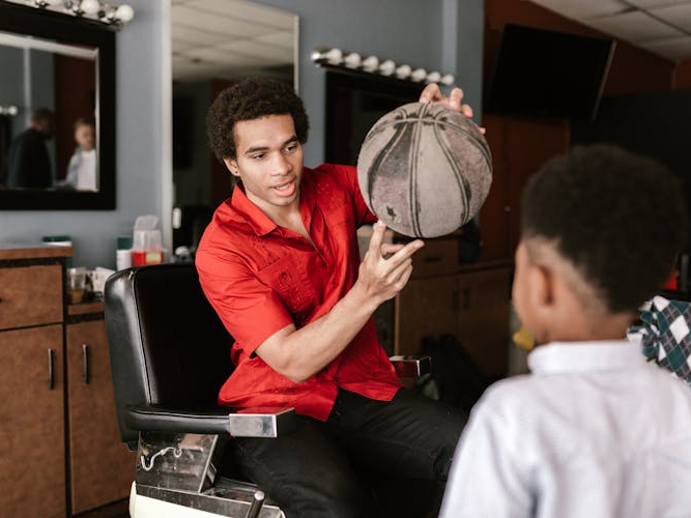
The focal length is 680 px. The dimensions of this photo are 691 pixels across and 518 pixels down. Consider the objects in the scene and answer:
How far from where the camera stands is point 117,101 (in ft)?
9.57

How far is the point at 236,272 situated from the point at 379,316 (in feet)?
6.72

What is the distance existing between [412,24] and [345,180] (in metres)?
2.84

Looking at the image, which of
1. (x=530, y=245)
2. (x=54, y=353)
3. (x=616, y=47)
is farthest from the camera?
(x=616, y=47)

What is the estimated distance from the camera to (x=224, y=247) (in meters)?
1.55

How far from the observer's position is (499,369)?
4.41m

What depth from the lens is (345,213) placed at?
1749 mm

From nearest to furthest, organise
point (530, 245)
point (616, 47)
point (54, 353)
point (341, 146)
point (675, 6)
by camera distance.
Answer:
1. point (530, 245)
2. point (54, 353)
3. point (341, 146)
4. point (675, 6)
5. point (616, 47)

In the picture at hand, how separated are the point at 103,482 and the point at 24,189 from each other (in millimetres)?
1149

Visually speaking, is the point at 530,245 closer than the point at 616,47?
Yes

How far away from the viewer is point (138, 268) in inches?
64.6

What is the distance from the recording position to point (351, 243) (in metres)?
1.74

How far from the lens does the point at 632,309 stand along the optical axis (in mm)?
900

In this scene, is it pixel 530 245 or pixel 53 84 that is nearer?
pixel 530 245

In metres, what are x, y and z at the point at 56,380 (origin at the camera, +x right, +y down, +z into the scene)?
(-0.99, 0.42, 2.34)

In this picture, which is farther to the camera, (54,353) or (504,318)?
(504,318)

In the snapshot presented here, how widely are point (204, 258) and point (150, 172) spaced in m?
1.64

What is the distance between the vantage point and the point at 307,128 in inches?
71.0

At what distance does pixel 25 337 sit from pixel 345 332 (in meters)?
1.36

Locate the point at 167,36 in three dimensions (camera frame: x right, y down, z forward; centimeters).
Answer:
(-78, -98, 301)

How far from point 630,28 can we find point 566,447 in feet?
20.3

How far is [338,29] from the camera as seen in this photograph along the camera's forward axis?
151 inches

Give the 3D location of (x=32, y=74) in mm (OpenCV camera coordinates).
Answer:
(-1219, -721, 2680)
